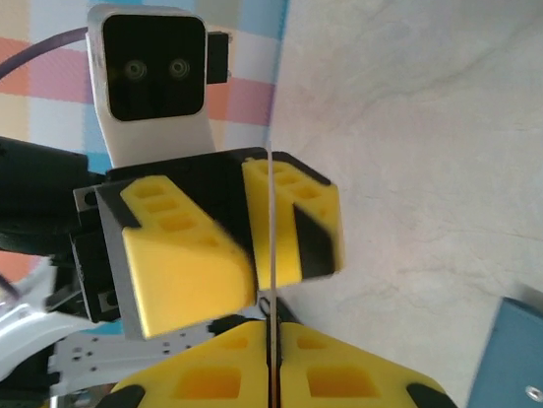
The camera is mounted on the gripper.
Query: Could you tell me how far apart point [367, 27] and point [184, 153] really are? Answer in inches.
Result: roughly 15.3 in
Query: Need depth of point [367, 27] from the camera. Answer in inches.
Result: roughly 18.8 in
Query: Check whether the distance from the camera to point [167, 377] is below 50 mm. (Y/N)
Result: N
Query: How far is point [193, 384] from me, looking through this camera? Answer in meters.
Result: roughly 0.071 m
